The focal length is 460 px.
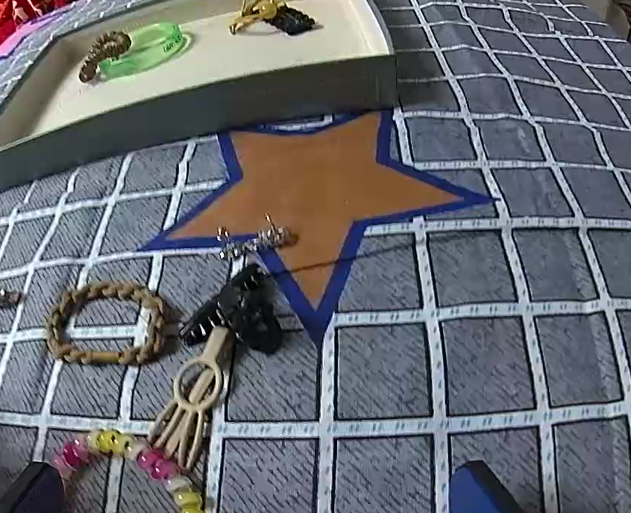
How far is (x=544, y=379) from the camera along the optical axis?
14.9 cm

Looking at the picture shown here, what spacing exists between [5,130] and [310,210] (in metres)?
0.267

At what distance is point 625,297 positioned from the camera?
0.539 feet

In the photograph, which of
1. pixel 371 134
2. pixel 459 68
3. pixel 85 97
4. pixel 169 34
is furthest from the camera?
pixel 169 34

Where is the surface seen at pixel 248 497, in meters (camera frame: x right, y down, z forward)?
(-0.021, 0.080, 0.136)

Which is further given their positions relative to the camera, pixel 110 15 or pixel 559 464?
pixel 110 15

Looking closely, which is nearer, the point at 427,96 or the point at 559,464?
the point at 559,464

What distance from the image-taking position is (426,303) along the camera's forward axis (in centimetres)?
17.4

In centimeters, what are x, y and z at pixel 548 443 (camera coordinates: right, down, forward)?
(8.3, 6.0, 13.5)

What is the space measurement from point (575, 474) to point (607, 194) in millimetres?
139

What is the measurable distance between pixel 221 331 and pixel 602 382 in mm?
148

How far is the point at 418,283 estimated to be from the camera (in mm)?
180

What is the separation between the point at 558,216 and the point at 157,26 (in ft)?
1.161

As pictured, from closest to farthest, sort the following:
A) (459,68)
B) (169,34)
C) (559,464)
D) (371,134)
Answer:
(559,464)
(371,134)
(459,68)
(169,34)

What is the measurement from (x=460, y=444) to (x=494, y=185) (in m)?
0.124

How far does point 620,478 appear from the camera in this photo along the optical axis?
12.2 cm

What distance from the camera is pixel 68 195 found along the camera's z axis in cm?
24.8

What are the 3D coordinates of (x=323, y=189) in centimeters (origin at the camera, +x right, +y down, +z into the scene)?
(0.4, -3.2, 21.8)

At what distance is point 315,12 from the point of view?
14.07 inches

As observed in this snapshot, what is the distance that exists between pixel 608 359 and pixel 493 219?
78mm

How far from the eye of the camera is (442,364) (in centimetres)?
15.7

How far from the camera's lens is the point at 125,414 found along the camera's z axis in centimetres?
15.9

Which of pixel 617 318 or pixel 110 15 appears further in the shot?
pixel 110 15
